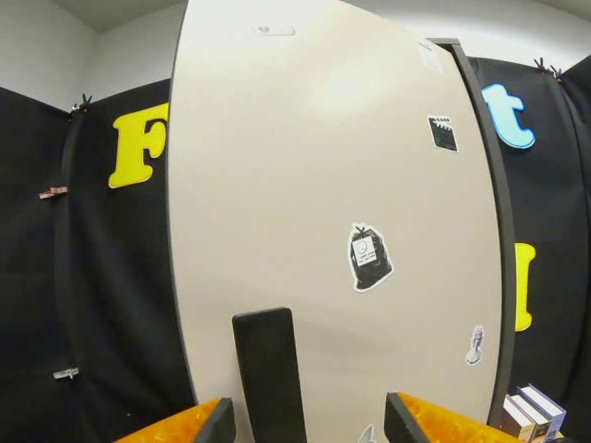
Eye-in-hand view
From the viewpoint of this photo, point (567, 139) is 30.3 inches away.
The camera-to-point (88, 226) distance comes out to 35.1 inches.
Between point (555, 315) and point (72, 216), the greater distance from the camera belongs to point (72, 216).
